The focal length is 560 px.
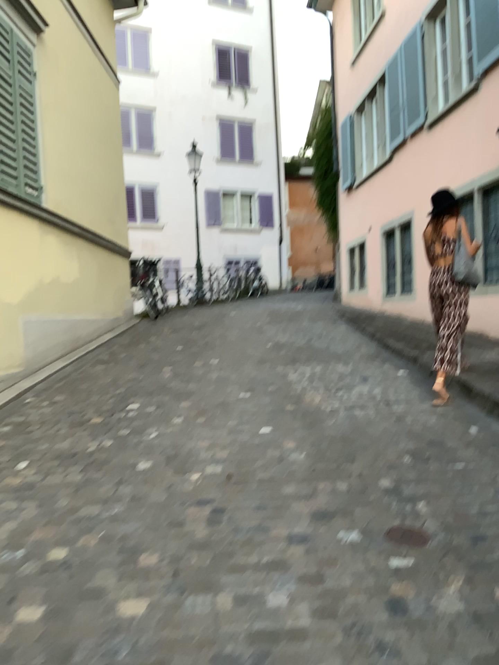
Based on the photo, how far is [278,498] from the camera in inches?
110

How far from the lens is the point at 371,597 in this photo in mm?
2027

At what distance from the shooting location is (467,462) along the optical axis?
3158 mm

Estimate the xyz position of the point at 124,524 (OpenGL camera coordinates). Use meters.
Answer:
(-0.57, -0.92, -2.56)

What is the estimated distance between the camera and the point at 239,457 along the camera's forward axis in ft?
11.0

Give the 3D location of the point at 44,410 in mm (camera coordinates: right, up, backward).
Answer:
(-1603, -669, -4367)

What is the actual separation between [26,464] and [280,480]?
1516mm

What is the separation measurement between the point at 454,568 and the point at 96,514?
5.30 feet

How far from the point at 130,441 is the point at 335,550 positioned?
174 cm

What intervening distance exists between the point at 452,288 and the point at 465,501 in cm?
220

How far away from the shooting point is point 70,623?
190 centimetres

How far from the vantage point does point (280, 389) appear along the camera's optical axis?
4836mm

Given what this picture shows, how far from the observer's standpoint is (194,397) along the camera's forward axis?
15.3ft

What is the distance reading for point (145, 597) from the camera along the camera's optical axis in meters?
2.04

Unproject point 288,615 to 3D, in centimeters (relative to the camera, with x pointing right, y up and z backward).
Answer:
(14, -101, -193)

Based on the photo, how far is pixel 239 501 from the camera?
9.10 ft

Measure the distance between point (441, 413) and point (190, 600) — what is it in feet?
8.51
